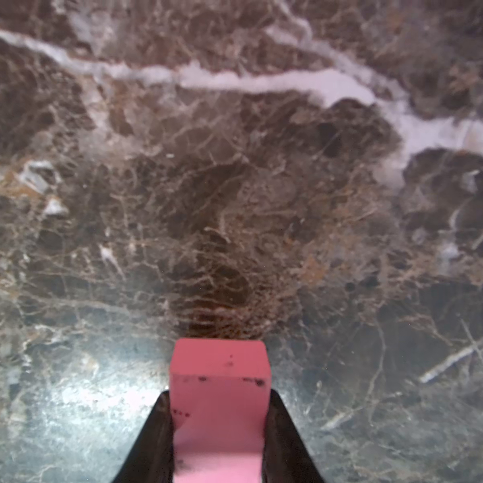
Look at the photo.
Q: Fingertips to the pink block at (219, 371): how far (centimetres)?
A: 2.6 centimetres.
